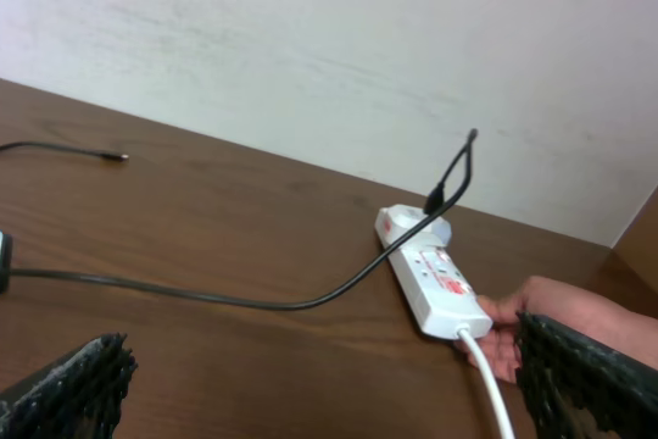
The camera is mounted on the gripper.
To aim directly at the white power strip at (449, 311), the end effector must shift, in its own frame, down.
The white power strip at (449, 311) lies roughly 25 centimeters from the fingertips.
